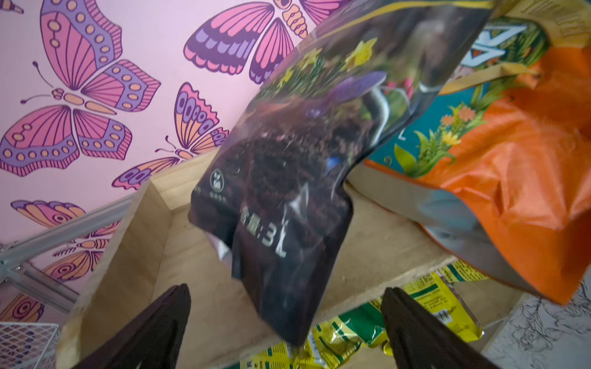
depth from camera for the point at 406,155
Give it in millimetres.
It's roughly 135 mm from the lens.
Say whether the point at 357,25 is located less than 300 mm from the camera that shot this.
Yep.
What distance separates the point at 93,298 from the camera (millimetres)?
Somewhere near 145 mm.
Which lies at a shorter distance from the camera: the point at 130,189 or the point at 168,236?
The point at 168,236 sits closer.
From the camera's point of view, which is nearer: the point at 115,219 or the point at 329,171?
That would be the point at 329,171.
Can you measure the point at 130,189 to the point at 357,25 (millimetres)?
Roughly 512 mm.
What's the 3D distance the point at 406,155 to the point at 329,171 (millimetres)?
roughly 71 mm
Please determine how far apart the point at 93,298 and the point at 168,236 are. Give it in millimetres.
~107 mm
